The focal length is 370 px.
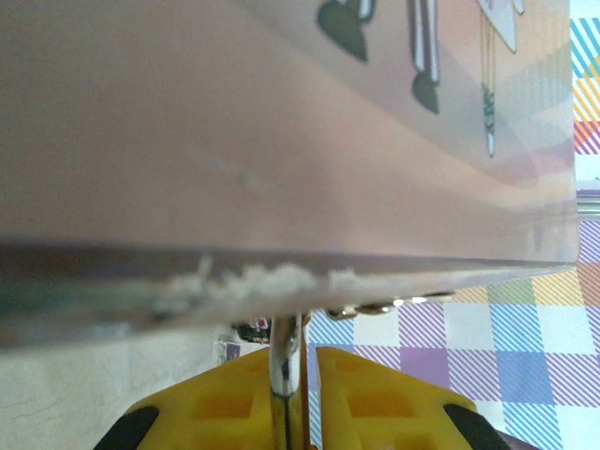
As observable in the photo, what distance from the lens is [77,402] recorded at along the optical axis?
0.568 ft

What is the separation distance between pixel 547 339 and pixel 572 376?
0.07m

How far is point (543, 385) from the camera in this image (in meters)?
0.66

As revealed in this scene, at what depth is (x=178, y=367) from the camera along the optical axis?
0.952ft

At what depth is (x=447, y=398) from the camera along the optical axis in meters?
0.06

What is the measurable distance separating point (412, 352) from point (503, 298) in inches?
8.38

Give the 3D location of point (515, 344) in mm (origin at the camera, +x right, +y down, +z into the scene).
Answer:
(416, 223, 687)

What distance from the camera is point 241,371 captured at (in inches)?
2.94

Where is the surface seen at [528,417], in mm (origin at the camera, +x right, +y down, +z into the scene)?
(411, 337, 640)

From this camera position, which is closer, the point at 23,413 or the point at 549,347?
the point at 23,413

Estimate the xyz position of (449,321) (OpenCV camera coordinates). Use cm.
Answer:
(30.3, 18.6, 71.6)

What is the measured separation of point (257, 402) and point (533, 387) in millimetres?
779

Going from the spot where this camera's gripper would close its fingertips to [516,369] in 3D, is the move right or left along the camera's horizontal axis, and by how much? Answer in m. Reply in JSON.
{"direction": "right", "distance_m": 0.407}

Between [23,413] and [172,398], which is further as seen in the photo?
[23,413]

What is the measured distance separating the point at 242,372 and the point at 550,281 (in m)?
0.83

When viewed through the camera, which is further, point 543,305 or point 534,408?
point 543,305

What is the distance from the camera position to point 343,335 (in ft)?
2.39

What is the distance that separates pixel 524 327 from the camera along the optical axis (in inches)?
27.40

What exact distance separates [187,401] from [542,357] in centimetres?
80.3

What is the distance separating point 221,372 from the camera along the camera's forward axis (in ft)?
0.24

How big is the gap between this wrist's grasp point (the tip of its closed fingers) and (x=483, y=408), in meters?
0.72

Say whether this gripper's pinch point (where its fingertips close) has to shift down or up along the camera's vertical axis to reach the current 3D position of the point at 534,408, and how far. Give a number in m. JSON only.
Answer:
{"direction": "down", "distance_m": 0.287}

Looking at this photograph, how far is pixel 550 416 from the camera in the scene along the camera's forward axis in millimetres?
637

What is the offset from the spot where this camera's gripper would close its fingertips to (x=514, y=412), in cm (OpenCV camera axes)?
(38.9, 29.5, 55.3)

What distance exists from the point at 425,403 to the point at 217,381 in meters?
0.04

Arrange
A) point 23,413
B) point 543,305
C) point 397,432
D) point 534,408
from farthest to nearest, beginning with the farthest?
1. point 543,305
2. point 534,408
3. point 23,413
4. point 397,432

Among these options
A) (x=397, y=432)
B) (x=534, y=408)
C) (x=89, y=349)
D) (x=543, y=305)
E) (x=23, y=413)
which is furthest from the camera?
(x=543, y=305)
